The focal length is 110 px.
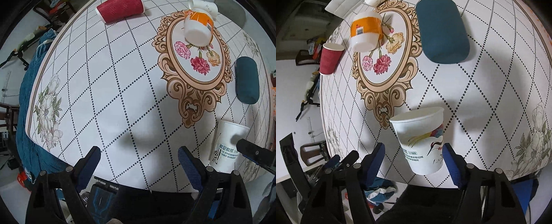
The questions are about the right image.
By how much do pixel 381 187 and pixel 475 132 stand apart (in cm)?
157.7

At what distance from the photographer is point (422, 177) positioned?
0.200 m

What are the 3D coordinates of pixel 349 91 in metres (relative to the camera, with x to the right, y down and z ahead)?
(-0.186, -0.075, 0.264)

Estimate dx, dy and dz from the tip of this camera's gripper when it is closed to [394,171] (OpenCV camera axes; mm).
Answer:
(-49, 99, 109)

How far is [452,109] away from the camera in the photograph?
0.162m

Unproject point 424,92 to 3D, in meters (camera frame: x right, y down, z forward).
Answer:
(0.019, -0.042, 0.175)

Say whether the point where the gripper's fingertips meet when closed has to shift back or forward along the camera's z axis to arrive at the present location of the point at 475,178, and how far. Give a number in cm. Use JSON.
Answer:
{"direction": "back", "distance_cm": 7.0}

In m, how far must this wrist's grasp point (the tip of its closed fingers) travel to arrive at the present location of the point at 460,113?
0.090

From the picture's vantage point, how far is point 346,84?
26.8cm

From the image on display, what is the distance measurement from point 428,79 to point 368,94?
145 mm

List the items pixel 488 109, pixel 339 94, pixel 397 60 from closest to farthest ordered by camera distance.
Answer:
pixel 488 109 < pixel 397 60 < pixel 339 94

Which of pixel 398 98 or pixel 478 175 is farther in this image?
pixel 398 98

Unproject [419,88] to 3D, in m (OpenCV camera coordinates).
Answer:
(0.010, -0.049, 0.178)

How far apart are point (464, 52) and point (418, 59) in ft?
0.276

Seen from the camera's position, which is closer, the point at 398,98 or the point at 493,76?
the point at 493,76

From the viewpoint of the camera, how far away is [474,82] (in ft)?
0.463

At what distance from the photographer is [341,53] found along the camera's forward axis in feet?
0.890

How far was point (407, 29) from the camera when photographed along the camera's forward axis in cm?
16.8

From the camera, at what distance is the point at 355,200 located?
0.040 m

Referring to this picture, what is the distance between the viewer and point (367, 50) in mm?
200

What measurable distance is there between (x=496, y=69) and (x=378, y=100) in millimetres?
237

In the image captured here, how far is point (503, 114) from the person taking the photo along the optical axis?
128mm

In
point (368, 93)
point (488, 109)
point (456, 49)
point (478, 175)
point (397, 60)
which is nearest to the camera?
point (478, 175)

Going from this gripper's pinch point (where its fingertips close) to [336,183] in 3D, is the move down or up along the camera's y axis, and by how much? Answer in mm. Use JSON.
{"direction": "down", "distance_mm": 18}

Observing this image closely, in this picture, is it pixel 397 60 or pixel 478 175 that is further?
pixel 397 60

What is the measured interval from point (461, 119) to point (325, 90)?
0.533 metres

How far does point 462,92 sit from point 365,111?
21.6 centimetres
